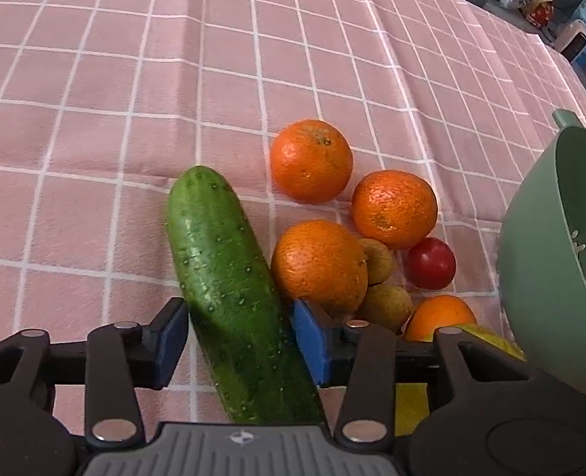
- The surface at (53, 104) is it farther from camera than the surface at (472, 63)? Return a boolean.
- False
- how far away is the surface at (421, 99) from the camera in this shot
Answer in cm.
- 31.2cm
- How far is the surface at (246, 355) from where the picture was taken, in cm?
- 13.8cm
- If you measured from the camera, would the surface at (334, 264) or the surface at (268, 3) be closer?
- The surface at (334, 264)
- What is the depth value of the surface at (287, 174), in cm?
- 20.3cm
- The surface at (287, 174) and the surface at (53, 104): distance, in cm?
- 13.0cm
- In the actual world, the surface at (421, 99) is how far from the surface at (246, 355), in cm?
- 25.6cm
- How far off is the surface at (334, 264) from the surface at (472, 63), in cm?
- 32.7cm
